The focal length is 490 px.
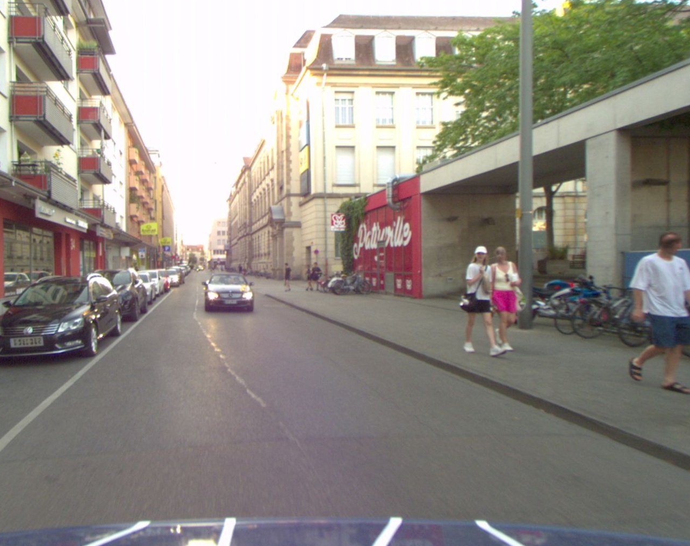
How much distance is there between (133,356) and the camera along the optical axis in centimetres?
869

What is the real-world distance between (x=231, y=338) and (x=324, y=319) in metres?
4.23

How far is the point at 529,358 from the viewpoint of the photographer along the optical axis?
9.06 metres

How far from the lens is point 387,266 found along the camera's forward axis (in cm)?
2428

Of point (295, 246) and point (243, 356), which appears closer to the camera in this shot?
point (243, 356)

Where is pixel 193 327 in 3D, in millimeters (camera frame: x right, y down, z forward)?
(-4181, 1493, 12808)

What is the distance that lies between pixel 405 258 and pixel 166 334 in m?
13.0

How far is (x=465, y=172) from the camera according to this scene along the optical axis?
17.5 meters

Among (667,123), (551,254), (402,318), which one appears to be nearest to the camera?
(667,123)

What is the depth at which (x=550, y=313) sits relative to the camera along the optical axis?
12243 millimetres

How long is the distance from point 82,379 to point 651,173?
12.7 meters

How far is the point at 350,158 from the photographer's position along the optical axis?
1633 inches

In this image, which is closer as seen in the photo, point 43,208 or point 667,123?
point 667,123

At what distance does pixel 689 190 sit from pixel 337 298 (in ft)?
41.9

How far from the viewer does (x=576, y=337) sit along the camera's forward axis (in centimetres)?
1001

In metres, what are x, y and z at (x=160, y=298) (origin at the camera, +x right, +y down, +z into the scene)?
(-9.88, 1.35, 24.60)

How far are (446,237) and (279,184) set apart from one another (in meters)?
31.9

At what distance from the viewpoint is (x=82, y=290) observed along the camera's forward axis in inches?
350

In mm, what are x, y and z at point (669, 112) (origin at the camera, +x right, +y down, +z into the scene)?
(5769, -2974, 10788)

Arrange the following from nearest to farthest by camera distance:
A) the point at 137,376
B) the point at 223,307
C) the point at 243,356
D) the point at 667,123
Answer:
the point at 137,376, the point at 243,356, the point at 667,123, the point at 223,307

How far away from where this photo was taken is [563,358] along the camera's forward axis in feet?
29.5

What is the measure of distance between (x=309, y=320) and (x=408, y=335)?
4.68 meters

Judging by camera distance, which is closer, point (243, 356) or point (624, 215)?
point (243, 356)
